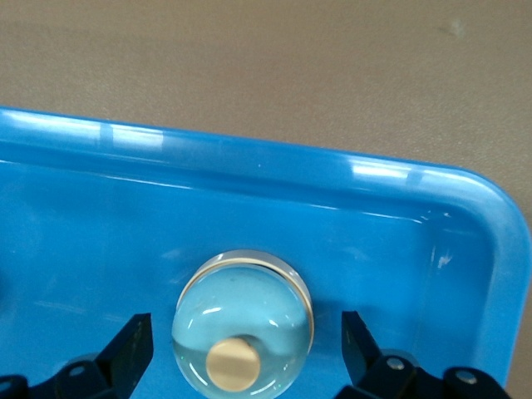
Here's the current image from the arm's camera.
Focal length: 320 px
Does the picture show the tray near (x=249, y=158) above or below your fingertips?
above

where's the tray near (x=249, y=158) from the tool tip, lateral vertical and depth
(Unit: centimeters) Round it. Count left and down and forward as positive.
[+0, -8, -4]

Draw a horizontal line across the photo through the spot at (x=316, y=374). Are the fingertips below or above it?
above

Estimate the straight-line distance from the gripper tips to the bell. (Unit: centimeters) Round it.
4

